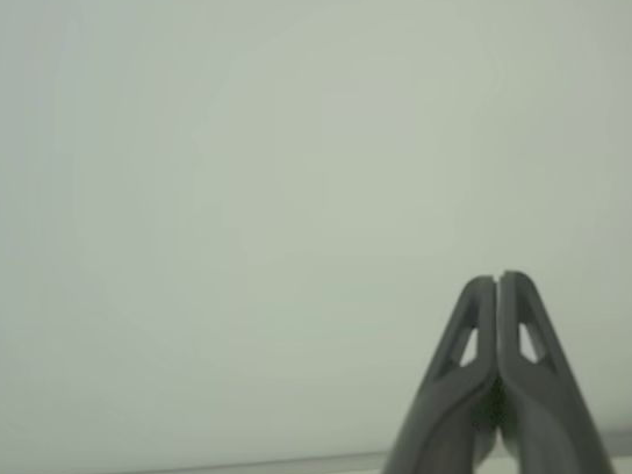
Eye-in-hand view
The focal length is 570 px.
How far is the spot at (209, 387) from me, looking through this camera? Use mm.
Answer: 940 millimetres
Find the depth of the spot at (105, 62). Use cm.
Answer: 67.2 centimetres
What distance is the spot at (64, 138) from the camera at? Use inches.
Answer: 28.6 inches
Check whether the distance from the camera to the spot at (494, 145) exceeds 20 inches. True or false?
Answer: True
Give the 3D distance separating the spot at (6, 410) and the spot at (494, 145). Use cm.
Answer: 83.8 centimetres
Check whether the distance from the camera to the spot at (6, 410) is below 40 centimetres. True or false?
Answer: False
